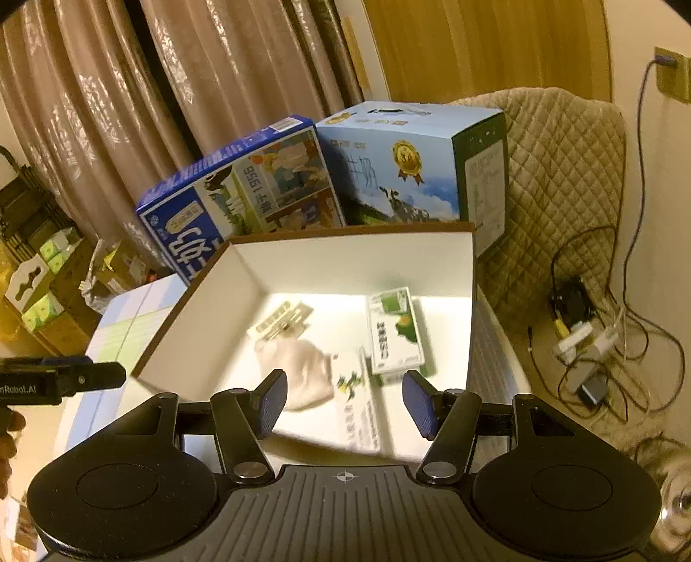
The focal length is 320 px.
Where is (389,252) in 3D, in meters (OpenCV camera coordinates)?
(0.054, -0.056, 0.382)

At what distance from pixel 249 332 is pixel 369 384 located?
19.3 centimetres

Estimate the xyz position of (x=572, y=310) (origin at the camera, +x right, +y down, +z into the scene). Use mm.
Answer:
(540, 25, 628)

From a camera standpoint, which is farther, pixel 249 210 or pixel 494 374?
pixel 249 210

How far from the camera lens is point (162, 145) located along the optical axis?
1218 millimetres

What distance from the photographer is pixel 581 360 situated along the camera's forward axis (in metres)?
0.49

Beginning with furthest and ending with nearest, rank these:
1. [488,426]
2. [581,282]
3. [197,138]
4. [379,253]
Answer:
[197,138] > [581,282] > [379,253] > [488,426]

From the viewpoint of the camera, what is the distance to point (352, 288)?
0.45m

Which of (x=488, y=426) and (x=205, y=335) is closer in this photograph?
(x=488, y=426)

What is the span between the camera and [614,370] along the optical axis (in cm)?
53.1

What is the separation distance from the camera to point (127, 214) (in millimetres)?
1456

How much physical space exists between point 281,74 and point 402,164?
1.13 meters

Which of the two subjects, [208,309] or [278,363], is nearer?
[278,363]

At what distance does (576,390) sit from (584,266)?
29.8cm

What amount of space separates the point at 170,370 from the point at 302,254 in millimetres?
232

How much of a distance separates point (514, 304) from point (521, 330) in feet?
0.24

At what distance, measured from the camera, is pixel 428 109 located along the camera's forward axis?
37.8 centimetres

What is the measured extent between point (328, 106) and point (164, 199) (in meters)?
1.02

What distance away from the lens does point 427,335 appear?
15.06 inches

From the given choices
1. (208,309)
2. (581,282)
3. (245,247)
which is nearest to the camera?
(208,309)

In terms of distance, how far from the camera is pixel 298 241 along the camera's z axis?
16.34 inches

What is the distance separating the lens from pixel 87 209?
4.533 ft

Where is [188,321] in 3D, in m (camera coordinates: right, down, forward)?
(-0.205, 0.029, 0.388)
